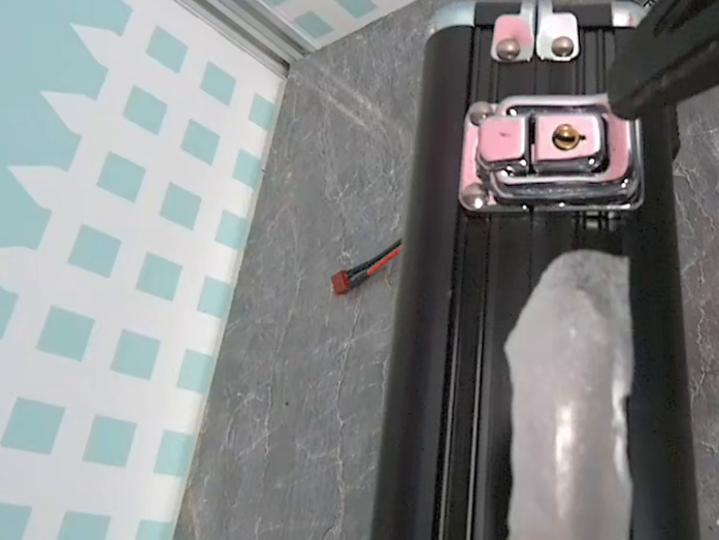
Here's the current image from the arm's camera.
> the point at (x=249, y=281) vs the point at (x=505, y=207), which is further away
The point at (x=249, y=281).
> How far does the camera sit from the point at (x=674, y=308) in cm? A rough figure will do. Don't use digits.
Twelve centimetres.
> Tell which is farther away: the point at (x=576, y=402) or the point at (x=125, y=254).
The point at (x=125, y=254).
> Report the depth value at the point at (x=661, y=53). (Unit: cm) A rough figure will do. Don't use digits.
Eleven centimetres.
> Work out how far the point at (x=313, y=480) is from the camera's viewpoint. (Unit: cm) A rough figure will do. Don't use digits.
Forty-six centimetres.
